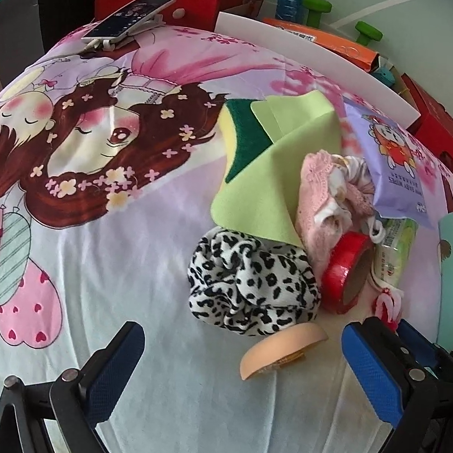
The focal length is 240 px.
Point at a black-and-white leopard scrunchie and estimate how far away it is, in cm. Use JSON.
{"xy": [250, 286], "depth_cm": 10.8}
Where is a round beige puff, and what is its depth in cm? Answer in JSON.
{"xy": [285, 346], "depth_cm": 10.7}
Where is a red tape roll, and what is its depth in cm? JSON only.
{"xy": [344, 279], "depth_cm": 13.4}
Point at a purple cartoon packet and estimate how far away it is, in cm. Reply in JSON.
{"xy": [387, 153], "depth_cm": 12.8}
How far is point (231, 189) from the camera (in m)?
0.13
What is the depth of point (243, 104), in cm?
16.2
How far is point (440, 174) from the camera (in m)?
0.30
